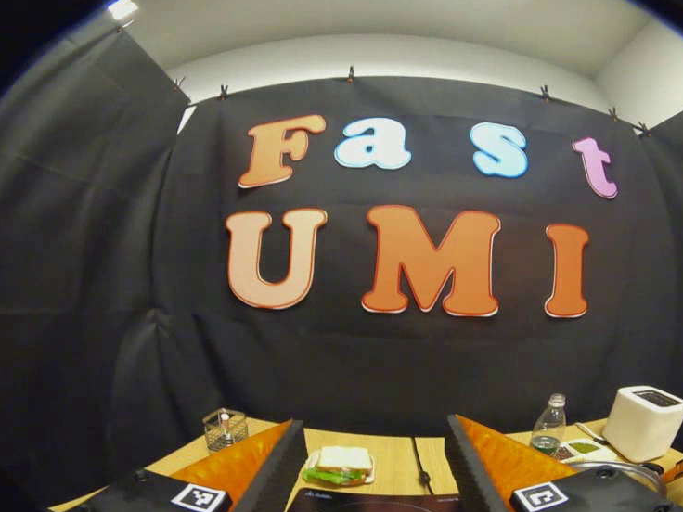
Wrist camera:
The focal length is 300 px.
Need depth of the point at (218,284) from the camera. Approx. 81.1 cm
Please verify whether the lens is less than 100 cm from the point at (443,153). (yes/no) Yes
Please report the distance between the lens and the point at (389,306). Approx. 70.1 cm
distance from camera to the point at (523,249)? Approx. 64.0 cm
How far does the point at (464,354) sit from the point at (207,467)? Approx. 70.4 cm
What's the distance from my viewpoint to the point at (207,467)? Approx. 7.9 cm
